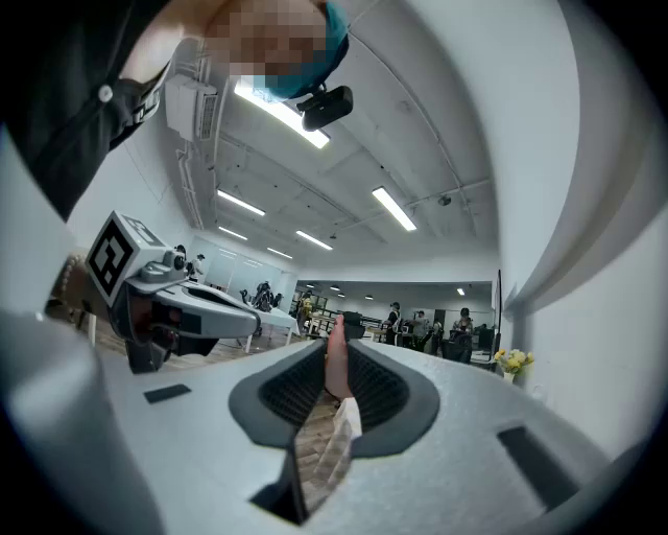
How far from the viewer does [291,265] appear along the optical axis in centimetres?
631.9

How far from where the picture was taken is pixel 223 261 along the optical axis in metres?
5.54

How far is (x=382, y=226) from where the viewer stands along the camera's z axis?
12.680ft

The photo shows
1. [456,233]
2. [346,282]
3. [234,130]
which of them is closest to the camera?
[234,130]

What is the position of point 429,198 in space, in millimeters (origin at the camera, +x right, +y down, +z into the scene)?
(1456, -1022, 2114)

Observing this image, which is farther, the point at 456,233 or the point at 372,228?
the point at 372,228

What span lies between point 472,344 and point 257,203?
587.6cm

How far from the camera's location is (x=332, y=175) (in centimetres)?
274.4

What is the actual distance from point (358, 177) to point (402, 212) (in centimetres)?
103.3

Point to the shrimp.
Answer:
[336, 361]

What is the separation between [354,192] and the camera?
3.08m

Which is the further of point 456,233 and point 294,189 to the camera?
point 294,189

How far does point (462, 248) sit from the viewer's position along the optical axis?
9.281 feet

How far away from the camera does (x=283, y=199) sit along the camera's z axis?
4083 millimetres

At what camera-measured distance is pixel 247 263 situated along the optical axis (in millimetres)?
5820

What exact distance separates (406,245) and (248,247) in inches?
225.41

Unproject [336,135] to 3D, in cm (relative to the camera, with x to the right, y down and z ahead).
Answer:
(2.5, -187.1, 191.5)

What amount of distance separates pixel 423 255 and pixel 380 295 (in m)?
2.74
